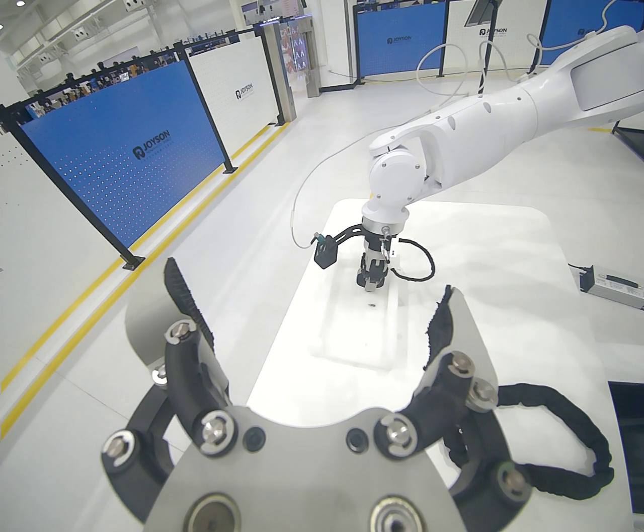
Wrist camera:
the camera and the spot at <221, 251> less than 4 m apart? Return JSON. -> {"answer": true}
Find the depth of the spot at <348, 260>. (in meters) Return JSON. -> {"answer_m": 0.6}
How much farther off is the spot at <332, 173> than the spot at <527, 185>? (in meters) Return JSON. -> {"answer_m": 0.6}
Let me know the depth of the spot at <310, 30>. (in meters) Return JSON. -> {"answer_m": 3.7}
